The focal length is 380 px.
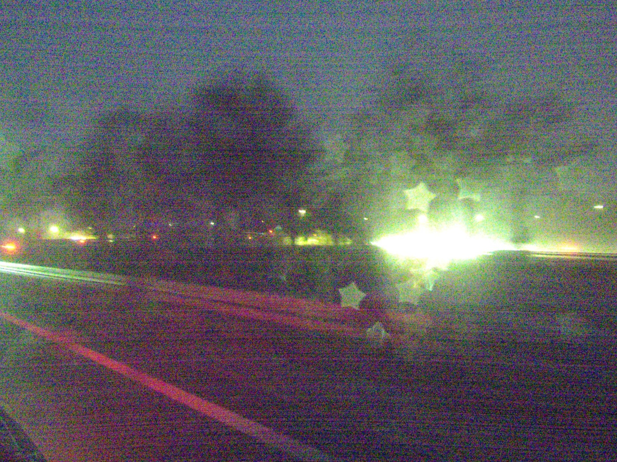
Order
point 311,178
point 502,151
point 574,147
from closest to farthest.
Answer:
point 311,178
point 502,151
point 574,147

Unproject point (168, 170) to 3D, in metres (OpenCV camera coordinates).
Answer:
(-5.15, -2.17, 14.14)

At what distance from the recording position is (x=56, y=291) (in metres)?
10.7

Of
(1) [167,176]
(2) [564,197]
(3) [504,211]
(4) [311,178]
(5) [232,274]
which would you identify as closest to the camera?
(1) [167,176]

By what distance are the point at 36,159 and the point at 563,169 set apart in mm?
41383

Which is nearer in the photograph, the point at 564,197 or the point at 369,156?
the point at 564,197

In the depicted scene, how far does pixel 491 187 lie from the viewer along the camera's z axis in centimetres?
2503

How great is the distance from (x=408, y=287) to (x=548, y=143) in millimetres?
24242

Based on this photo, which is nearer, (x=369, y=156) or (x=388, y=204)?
(x=369, y=156)

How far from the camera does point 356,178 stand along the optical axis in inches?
1326

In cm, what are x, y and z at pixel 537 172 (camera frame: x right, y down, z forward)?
(1841, -460, 3097)

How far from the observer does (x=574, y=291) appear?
10410 millimetres

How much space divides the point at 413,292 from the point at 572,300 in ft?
11.6

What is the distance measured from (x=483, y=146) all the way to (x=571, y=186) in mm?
8547

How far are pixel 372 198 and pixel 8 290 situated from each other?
2626cm

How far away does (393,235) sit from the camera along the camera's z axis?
112 ft

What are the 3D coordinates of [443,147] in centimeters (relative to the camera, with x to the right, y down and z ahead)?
(900, -542, 2570)

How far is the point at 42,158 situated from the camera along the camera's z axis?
1100 inches

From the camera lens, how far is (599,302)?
8.42m

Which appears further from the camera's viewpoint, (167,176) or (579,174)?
(579,174)

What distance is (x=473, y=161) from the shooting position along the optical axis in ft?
81.5

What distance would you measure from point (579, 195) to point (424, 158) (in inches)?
445

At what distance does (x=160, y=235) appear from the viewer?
63617 mm
